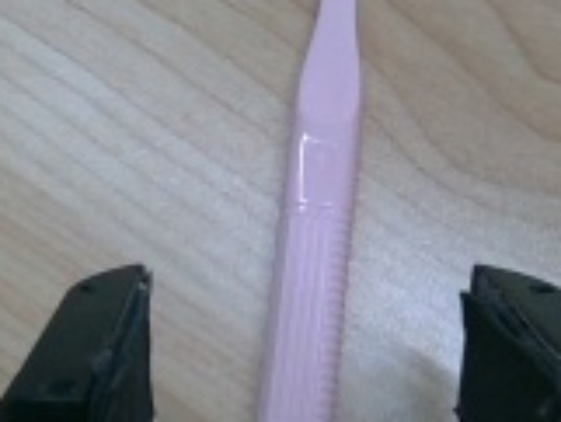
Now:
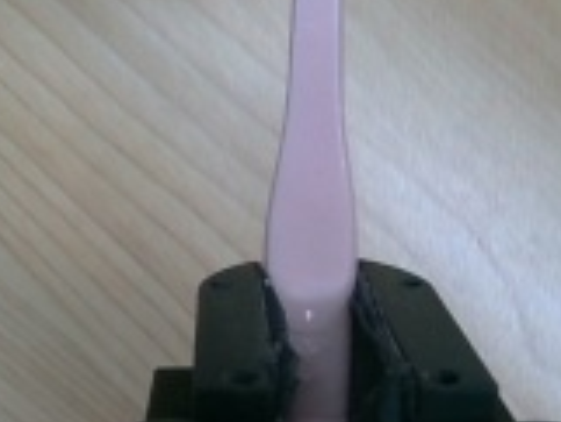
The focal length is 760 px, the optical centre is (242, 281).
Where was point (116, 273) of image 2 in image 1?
[24, 62]
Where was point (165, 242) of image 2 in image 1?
[80, 21]
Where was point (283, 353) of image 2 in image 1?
on the gripper
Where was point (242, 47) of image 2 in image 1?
out of view
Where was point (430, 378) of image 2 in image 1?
on the gripper
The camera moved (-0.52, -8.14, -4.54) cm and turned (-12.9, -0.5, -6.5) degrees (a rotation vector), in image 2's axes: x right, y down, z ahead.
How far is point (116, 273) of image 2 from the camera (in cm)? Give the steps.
Match in image 1: (24, 62)
Lens distortion: small
With the camera's turn undone = (24, 62) rotated by (12.9, 0.5, 6.5) degrees = (48, -165)
Shift in y = -165 - 273 = -438 px
Pixels from centre = -165 - 281 = -446 px
Depth = (focal length * move down - pixels from centre * move ahead) / shift = (760 * (-8.14) - (-446) * (-4.54)) / (-438) = (-6186.4 - 2024.84) / (-438) = -8211.24 / (-438) = 18.7 cm
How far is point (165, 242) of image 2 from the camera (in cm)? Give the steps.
Match in image 1: (80, 21)
Lens distortion: small
With the camera's turn undone = (80, 21) rotated by (12.9, 0.5, 6.5) degrees = (113, -208)
Shift in y = -208 - 242 = -450 px
Pixels from centre = -208 - 281 = -489 px
Depth = (focal length * move down - pixels from centre * move ahead) / shift = (760 * (-8.14) - (-489) * (-4.54)) / (-450) = (-6186.4 - 2220.06) / (-450) = -8406.46 / (-450) = 18.7 cm
